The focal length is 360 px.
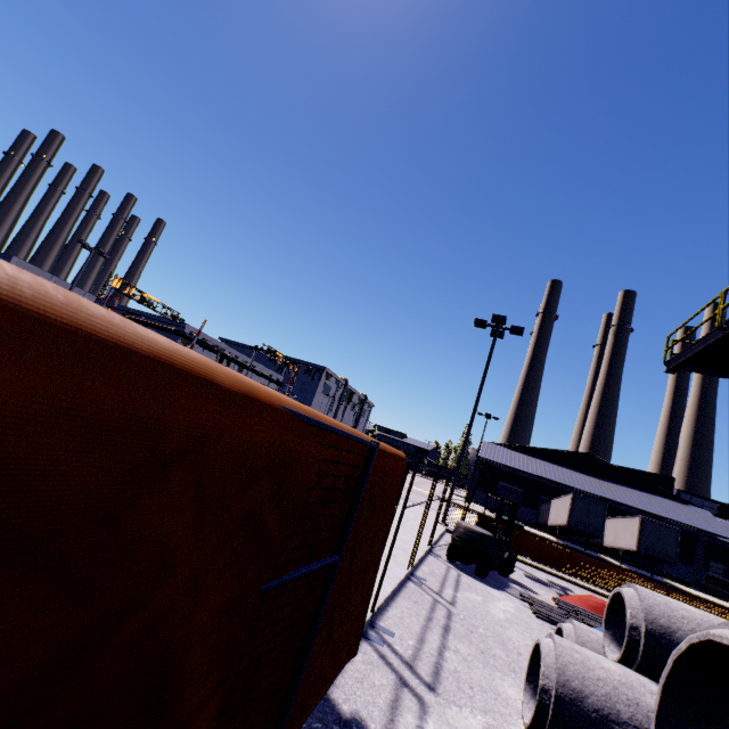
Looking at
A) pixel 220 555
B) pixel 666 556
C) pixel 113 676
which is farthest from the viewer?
pixel 666 556

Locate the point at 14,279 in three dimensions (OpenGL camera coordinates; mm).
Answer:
(-488, 118, -508)

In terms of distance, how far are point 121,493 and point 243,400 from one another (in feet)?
1.20

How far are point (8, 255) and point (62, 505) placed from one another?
11292cm

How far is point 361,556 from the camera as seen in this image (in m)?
2.93

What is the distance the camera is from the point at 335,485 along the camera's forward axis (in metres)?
1.89

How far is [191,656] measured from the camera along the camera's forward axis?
1076 millimetres

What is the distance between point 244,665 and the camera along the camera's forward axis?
4.71 ft

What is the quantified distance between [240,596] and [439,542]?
42.6ft

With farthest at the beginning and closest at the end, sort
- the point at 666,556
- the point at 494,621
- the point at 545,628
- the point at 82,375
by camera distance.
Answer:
the point at 666,556, the point at 545,628, the point at 494,621, the point at 82,375

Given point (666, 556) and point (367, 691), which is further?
point (666, 556)

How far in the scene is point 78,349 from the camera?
0.57 m

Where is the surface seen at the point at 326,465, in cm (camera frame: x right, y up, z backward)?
(-18, -47, -169)

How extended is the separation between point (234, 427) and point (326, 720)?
3.52 meters

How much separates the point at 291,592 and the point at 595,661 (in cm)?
411

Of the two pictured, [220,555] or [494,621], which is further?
[494,621]

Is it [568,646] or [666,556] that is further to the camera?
[666,556]

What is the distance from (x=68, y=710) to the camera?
2.36 ft

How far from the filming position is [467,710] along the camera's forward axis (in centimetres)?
390

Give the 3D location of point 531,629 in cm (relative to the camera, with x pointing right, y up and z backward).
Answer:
(329, -522, -718)

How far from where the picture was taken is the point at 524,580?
37.8 feet

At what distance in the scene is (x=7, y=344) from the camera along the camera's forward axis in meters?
0.49

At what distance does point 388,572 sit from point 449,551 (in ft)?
13.2
